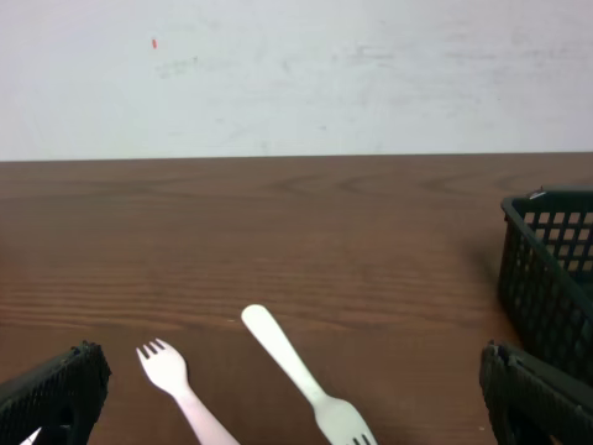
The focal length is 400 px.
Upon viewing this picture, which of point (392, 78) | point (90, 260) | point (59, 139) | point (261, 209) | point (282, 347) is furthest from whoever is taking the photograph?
point (59, 139)

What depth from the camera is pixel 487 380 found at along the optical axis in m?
0.093

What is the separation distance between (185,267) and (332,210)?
0.605 feet

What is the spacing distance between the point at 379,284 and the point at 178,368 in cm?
18.7

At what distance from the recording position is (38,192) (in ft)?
1.766

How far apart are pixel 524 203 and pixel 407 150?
299 mm

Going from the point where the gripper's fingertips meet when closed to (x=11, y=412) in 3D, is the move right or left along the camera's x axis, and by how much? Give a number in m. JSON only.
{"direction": "left", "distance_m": 0.046}

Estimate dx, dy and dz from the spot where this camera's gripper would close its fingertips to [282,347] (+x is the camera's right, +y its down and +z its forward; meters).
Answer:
(-0.009, 0.062, 0.211)

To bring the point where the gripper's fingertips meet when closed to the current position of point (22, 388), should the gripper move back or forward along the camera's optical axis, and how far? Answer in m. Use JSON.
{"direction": "back", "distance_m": 0.025}

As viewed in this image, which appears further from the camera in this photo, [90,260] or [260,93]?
[260,93]

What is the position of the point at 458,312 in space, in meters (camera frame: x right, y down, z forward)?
(0.136, 0.075, 0.337)

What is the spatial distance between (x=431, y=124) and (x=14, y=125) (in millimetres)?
616

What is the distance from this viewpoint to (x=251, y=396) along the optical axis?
0.896 feet

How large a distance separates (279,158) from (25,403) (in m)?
0.561

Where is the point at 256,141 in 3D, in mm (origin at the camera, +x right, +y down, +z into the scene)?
(-60, -120, 594)

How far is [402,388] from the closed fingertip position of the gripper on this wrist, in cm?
21.3

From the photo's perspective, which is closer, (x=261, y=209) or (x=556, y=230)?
(x=556, y=230)

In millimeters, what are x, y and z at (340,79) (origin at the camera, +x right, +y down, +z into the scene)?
(59, -194, 545)

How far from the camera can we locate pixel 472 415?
0.849ft

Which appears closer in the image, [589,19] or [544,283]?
[544,283]

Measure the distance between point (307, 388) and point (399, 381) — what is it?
0.215ft

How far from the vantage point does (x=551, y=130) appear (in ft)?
1.940

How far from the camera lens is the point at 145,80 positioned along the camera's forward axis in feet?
1.796

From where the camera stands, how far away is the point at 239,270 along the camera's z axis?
0.389m

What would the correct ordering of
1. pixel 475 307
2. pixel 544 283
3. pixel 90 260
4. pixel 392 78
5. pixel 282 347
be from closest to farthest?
1. pixel 544 283
2. pixel 282 347
3. pixel 475 307
4. pixel 90 260
5. pixel 392 78

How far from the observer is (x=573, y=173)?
1.826ft

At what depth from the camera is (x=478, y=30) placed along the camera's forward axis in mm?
512
